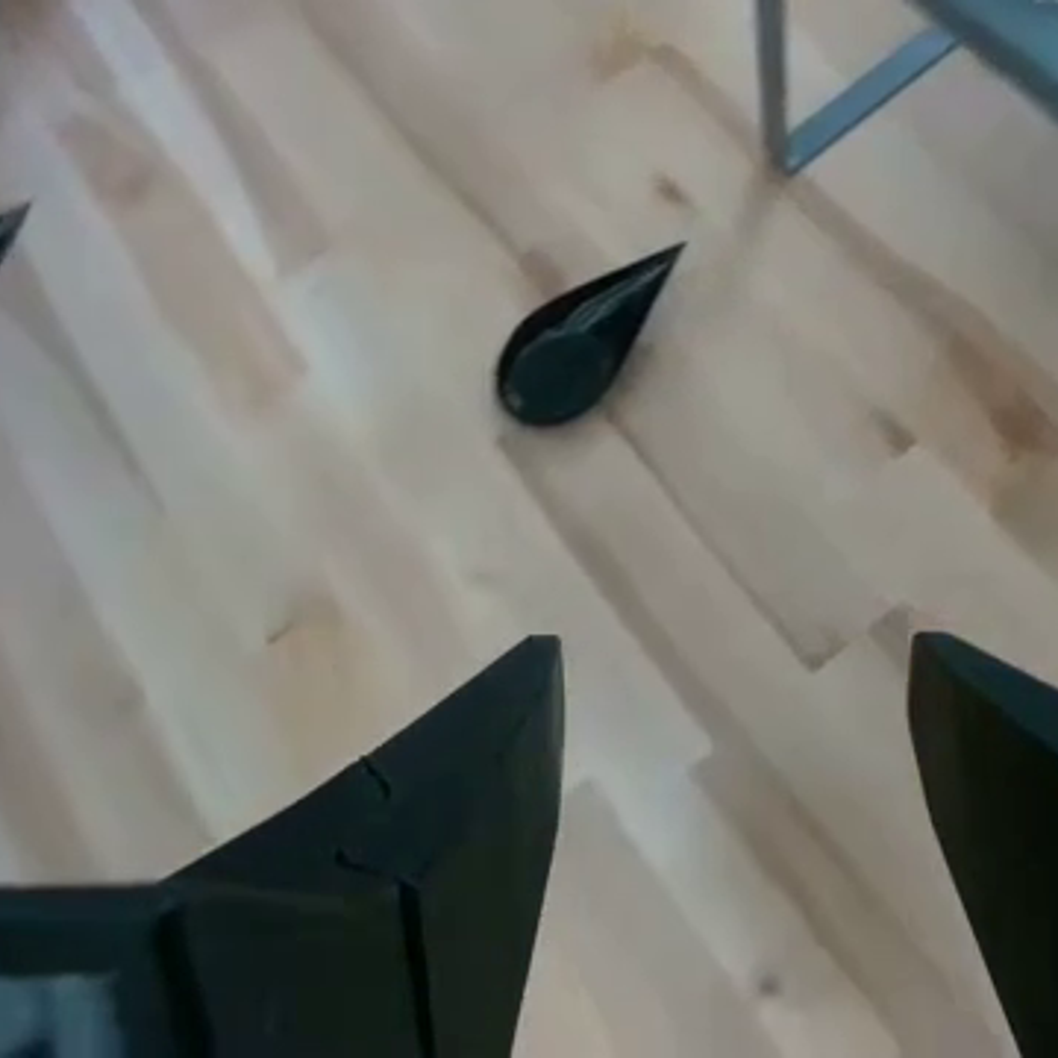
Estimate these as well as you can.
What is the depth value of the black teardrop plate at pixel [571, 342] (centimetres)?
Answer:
39.0 centimetres.
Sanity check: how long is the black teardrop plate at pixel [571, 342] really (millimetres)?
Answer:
96 millimetres.
